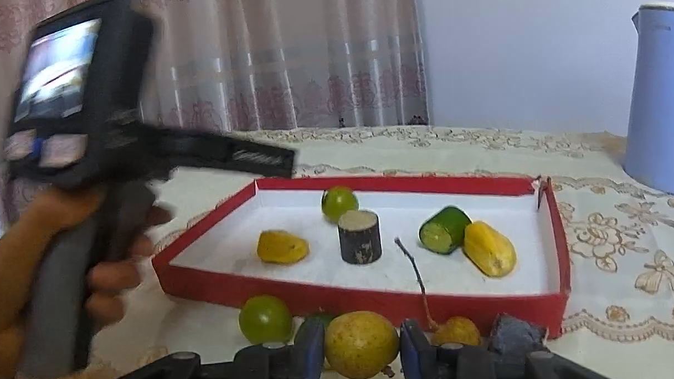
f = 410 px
To get to the spot where the dark cylinder at (359, 239) is, the tray at (363, 295) should go, by the camera's axes, 0.3 centimetres to the left, 3.2 centimetres up and 7.3 centimetres forward.
the location of the dark cylinder at (359, 239) relative to the yellow round fruit at (361, 344), in camera left/right, up/down, forward/back: 0.2 centimetres to the left, 2.8 centimetres up and 19.6 centimetres forward
